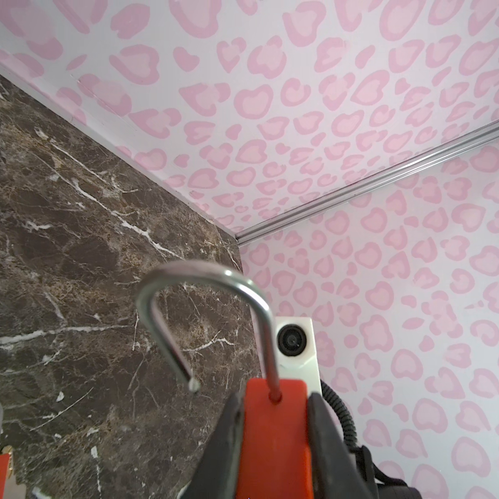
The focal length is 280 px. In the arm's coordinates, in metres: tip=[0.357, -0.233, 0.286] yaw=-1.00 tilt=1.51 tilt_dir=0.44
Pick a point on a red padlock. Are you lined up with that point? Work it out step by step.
Red padlock: at (275, 436)
Spot straight below the gripper: (270, 410)
Error right in the picture ≈ -0.009 m
Error up in the picture ≈ -0.012 m
Picture right, in the arm's axes = (cos(yaw), sin(yaw)) = (cos(-1.00), sin(-1.00)) = (0.540, -0.841)
Picture up, in the arm's axes = (-sin(yaw), cos(yaw)) = (0.841, 0.540)
Move = error right * picture right + error up * picture up = -0.009 * (0.540, -0.841) + (-0.012) * (0.841, 0.540) = (-0.015, 0.001) m
New position = tip + move = (0.357, -0.233) + (-0.015, 0.001) = (0.342, -0.232) m
Distance to move = sqrt((-0.015)^2 + 0.001^2) = 0.015 m
Lined up (within 0.02 m)? 0.015 < 0.02, so yes
